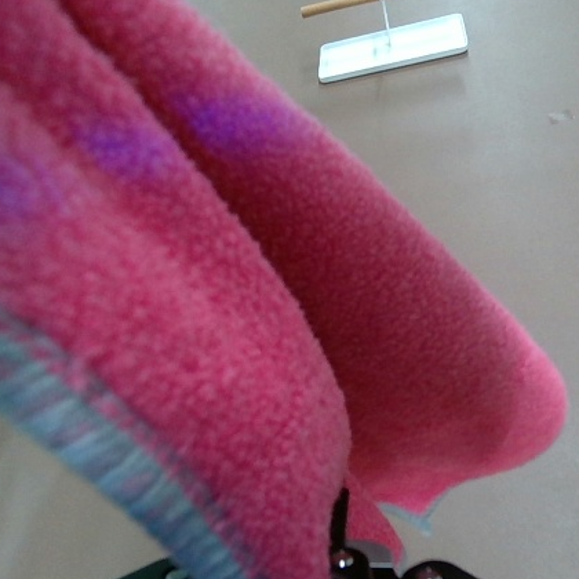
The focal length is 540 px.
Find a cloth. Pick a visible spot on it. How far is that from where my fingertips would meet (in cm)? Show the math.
Where the fingertips would meet: pixel (322, 520), depth ≈ 16.4 cm
Cloth: pixel (189, 269), depth ≈ 9.1 cm
Ahead = object depth − fingertip depth = 9.1 − 16.4 = -7.3 cm
Right of the fingertips ≈ -1.8 cm
Down from the fingertips ≈ -6.9 cm
Distance = √(ahead² + right² + down²) = √((-7.3)² + (-1.8)² + (-6.9)²) = 10.2 cm
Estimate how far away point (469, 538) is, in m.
0.422
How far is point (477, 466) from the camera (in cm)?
17.1
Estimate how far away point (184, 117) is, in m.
0.092
